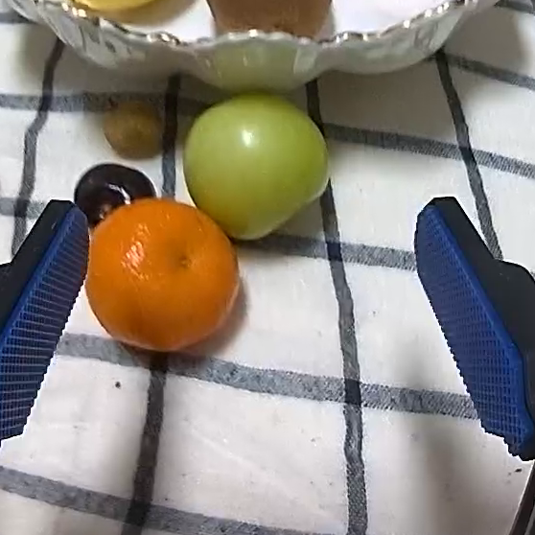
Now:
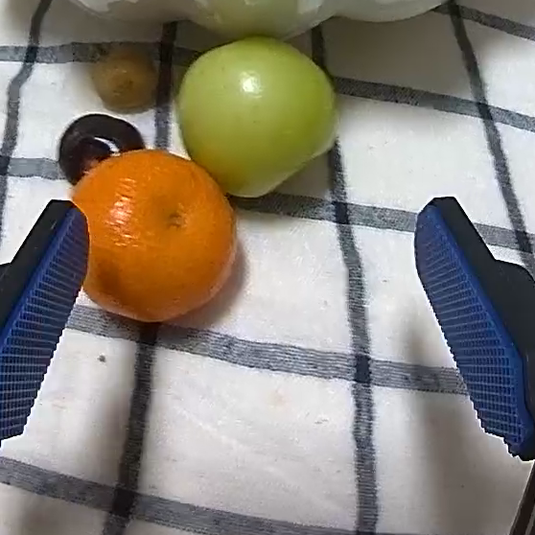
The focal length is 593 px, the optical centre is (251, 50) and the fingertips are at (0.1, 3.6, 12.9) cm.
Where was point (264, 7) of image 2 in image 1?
[261, 67]
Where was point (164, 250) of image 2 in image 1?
[174, 288]
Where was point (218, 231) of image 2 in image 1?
[221, 270]
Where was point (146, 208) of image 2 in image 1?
[158, 251]
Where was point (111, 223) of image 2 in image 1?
[127, 265]
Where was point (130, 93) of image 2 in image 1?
[139, 143]
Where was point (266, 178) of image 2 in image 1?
[264, 222]
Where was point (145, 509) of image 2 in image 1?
[158, 519]
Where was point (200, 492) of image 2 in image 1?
[207, 503]
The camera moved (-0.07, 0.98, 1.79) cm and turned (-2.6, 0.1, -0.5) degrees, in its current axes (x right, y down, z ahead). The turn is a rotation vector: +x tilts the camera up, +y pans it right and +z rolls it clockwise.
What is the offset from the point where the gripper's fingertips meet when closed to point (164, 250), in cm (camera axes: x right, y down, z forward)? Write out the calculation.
Match in image 1: (174, 288)
Lens distortion: too large to triangulate
Depth by eye ≈ 13.9 cm
Right of the camera ≈ -2.1 cm
Down from the camera ≈ 4.9 cm
Offset = (right, down, depth) - fingertips = (-2.1, 4.9, 13.9) - (0.1, 3.6, 12.9) = (-2.2, 1.3, 1.0) cm
Between the fingers? maybe
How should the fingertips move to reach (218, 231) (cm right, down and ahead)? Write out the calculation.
Match in image 1: (221, 270)
Lens distortion: too large to triangulate
Depth by eye ≈ 14.6 cm
Right of the camera = (x - centre x) · depth / focal length = (218 - 251) · 14.6 / 593 = -0.8 cm
Down from the camera = (y - centre y) · depth / focal length = (231 - 50) · 14.6 / 593 = 4.5 cm
Offset = (right, down, depth) - fingertips = (-0.8, 4.5, 14.6) - (0.1, 3.6, 12.9) = (-0.9, 0.9, 1.7) cm
Between the fingers? maybe
